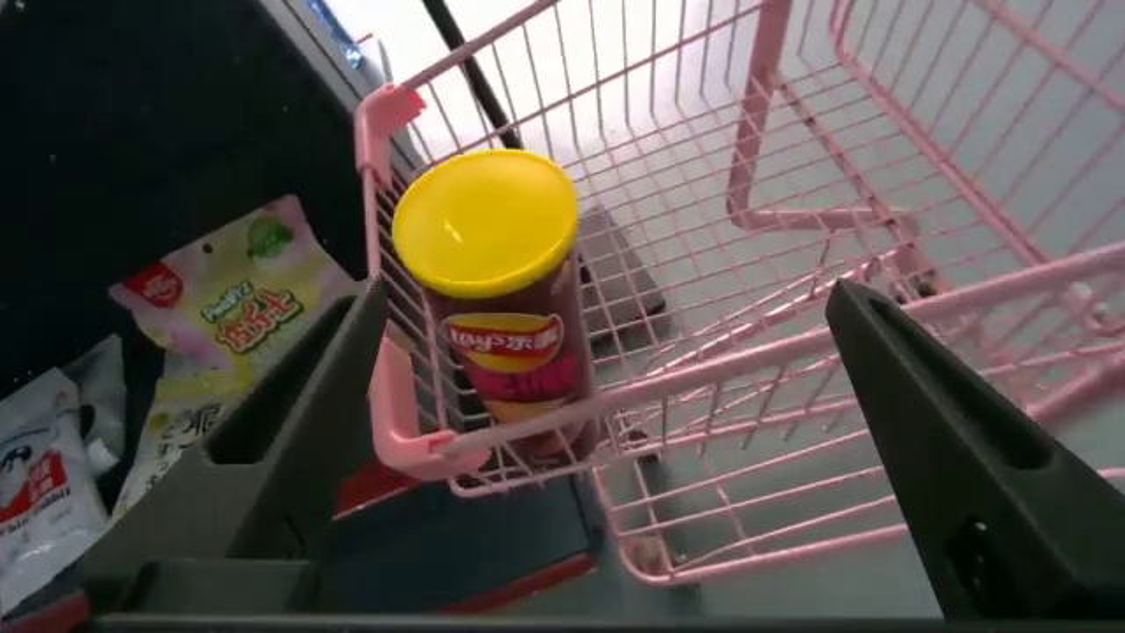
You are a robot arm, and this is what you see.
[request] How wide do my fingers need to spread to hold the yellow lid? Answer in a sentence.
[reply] A grasp on the yellow lid requires a jaw opening of about 69 millimeters.
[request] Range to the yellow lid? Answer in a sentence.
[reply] Relative to the camera, the yellow lid sits at a depth of 212 millimeters.
